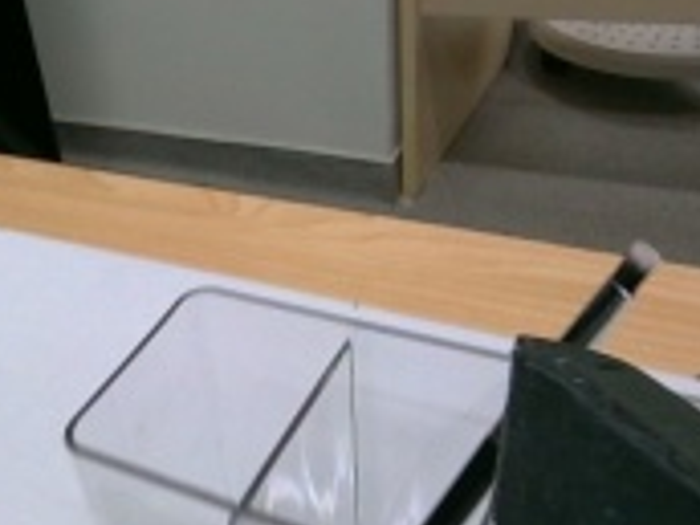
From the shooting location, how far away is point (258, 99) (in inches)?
61.84

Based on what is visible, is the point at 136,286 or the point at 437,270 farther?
the point at 437,270

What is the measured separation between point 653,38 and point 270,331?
1688 millimetres

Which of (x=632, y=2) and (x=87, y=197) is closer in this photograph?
(x=87, y=197)

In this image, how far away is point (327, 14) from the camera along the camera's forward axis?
1.45 meters

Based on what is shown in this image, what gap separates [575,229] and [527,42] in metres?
0.70

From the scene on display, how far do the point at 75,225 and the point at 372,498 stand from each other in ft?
1.00

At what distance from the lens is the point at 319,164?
5.261 ft

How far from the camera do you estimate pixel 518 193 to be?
1593 millimetres

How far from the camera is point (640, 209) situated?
60.39 inches

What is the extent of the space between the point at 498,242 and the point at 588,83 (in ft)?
5.06

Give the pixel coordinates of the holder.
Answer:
[250,465]

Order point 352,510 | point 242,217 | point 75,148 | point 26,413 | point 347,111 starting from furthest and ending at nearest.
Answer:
point 75,148 > point 347,111 > point 242,217 > point 26,413 > point 352,510

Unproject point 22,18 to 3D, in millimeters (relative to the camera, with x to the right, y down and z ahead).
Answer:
(-554, -419, 1463)

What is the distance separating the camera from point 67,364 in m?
0.36

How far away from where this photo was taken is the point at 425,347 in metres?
0.21

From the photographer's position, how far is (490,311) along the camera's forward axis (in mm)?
401

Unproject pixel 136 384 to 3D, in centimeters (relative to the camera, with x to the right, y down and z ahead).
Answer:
(-5.0, 2.9, 20.2)
